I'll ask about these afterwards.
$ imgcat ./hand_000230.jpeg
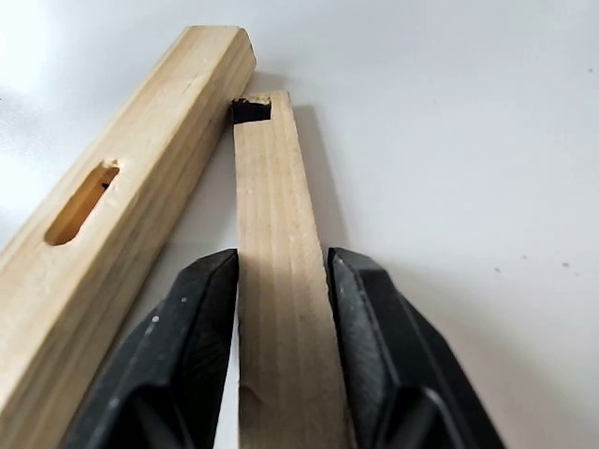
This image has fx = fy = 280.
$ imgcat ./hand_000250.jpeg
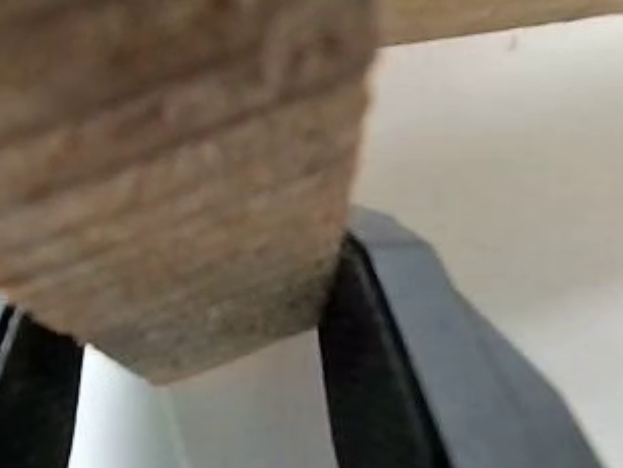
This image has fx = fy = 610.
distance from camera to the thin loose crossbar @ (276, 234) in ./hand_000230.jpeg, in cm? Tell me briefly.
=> About 10.0 cm from the camera.
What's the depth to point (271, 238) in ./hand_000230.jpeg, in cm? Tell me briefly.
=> That's 9.9 cm.
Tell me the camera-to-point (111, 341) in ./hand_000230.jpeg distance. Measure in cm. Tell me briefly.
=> Close to 9.3 cm.
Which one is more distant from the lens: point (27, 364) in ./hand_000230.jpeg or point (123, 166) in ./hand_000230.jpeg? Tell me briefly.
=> Point (123, 166) in ./hand_000230.jpeg lies farther out.
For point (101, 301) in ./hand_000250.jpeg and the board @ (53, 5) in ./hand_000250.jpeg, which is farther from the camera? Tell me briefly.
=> Point (101, 301) in ./hand_000250.jpeg is more distant.
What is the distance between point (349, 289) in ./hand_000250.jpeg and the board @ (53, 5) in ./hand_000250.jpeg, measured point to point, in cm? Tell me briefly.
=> ~4.7 cm
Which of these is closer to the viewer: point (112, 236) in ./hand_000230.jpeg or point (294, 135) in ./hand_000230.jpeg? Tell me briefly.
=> Point (112, 236) in ./hand_000230.jpeg.
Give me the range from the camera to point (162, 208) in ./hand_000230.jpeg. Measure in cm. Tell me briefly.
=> It's about 11.0 cm away.
